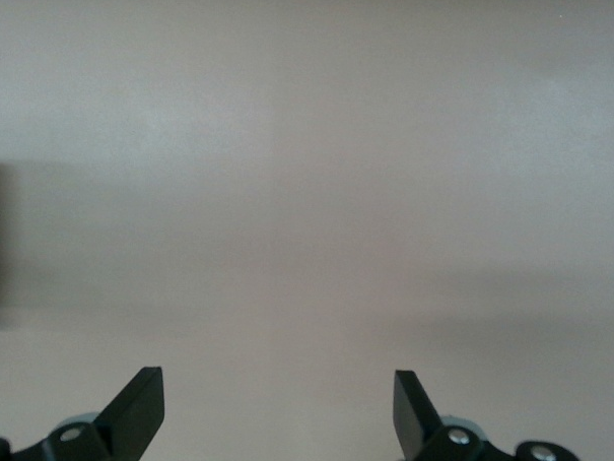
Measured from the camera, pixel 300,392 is 23in away.
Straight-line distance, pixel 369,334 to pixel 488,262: 8in.
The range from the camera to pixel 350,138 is 21in.
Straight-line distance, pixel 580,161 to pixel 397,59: 11in.
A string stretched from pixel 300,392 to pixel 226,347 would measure 5in.
